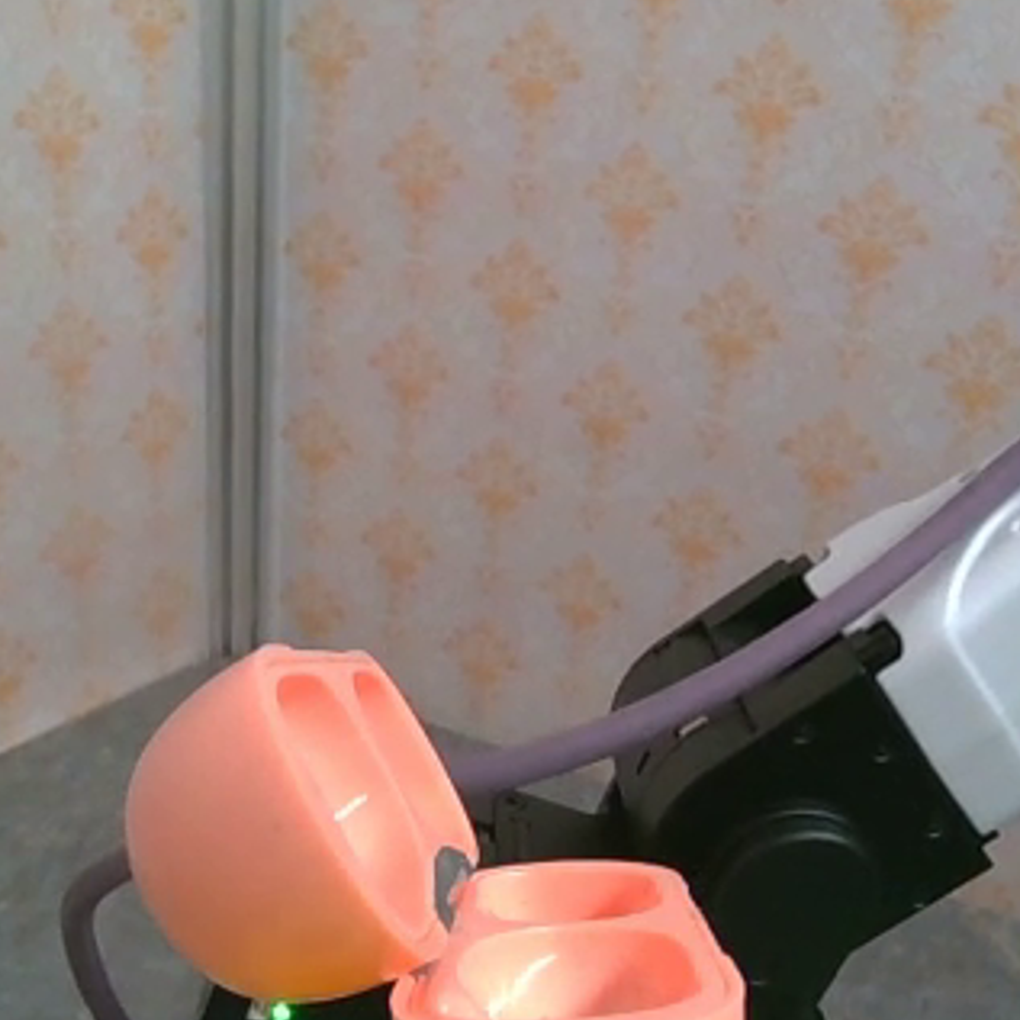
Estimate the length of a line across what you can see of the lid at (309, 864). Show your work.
Real size ~ 2.0 cm
Edges: (216, 678), (370, 986)
Size in pixels = sqrt((370 - 216)**2 + (986 - 678)**2) = 344 px
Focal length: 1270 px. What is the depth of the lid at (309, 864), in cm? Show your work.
Depth = focal length * real size / size in pixels = 1270 * 2.0 / 344 = 7.4 cm
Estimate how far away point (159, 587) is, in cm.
88.0
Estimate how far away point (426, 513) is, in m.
0.859
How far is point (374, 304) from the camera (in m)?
0.821
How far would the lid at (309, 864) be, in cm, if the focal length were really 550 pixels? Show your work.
Depth = focal length * real size / size in pixels = 550 * 2.0 / 344 = 3.2 cm
